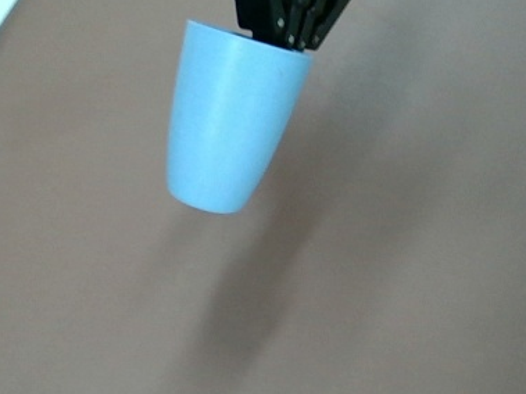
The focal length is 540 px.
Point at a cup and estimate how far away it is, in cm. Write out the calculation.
Location: (239, 85)
Endpoints: (200, 209), (250, 38)
Span in the image = √((250 − 200)² + (209 − 38)²) = 178 px
True span ≈ 10.8 cm
Distance = focal length × true span ÷ span in the image = 540 × 10.8 ÷ 178 = 32.8 cm
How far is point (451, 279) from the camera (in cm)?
61.7
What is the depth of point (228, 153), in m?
0.33
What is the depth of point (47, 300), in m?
0.67
